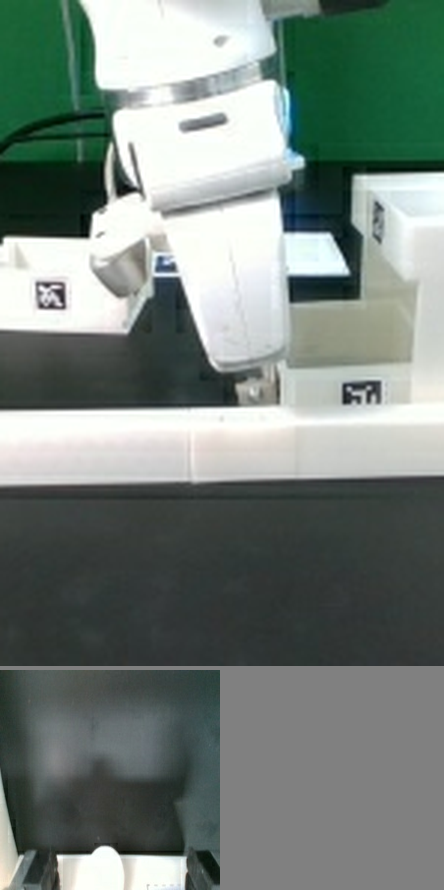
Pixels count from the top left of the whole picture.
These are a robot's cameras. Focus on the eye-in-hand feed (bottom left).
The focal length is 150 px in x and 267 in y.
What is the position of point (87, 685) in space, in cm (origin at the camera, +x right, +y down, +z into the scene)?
(-1.2, -2.6, 7.6)

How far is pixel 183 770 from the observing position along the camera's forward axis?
0.091 metres

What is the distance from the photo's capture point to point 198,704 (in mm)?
81

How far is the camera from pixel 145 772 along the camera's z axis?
9.1 cm

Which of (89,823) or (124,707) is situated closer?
(124,707)

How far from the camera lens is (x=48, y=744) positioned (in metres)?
0.084

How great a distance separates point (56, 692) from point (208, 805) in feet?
0.321

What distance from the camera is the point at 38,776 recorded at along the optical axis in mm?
89

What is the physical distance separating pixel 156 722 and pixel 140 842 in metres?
0.047

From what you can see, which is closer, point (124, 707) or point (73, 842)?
point (124, 707)

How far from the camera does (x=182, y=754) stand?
0.088 metres

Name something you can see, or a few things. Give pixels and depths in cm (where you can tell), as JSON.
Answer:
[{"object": "black table", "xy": [108, 758], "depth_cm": 8.7}, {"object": "white strip", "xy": [5, 817]}]

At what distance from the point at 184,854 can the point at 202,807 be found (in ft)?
0.067

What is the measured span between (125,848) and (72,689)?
0.213ft

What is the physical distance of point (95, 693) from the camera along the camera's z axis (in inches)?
3.03

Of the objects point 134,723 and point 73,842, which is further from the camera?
point 73,842

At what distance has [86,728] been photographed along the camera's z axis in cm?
8.2

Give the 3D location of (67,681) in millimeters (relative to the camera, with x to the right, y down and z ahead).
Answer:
(-21, -26, 75)
